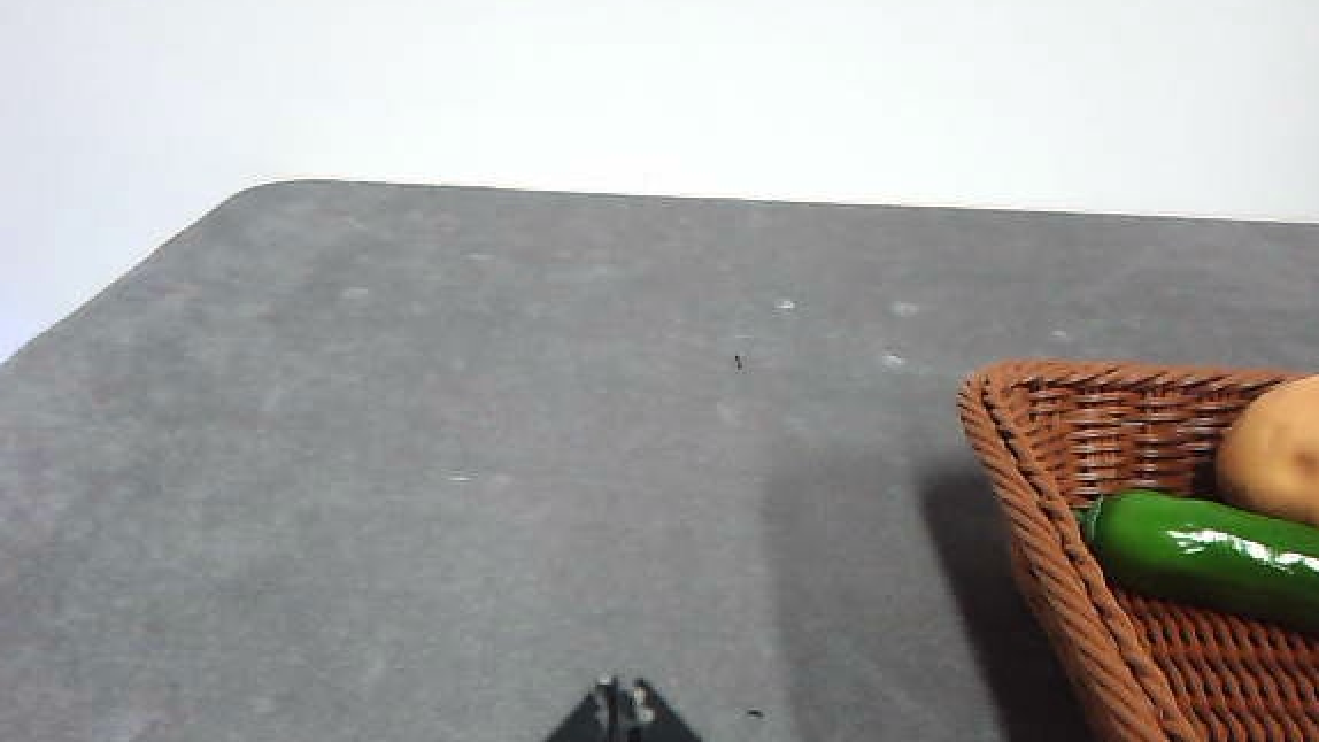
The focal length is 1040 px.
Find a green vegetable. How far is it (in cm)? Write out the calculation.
Pixel: (1191, 550)
Endpoints: (1204, 603), (1227, 507)
Apparent size = √((1227 − 1204)² + (603 − 507)²) = 99 px
Actual size ≈ 3.1 cm
Depth = focal length × actual size ÷ apparent size = 1040 × 3.1 ÷ 99 = 32.6 cm
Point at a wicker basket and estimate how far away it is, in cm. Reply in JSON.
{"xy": [1212, 708], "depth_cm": 29.6}
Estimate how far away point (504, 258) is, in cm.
62.7
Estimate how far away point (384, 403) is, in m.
0.461
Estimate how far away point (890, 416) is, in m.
0.464
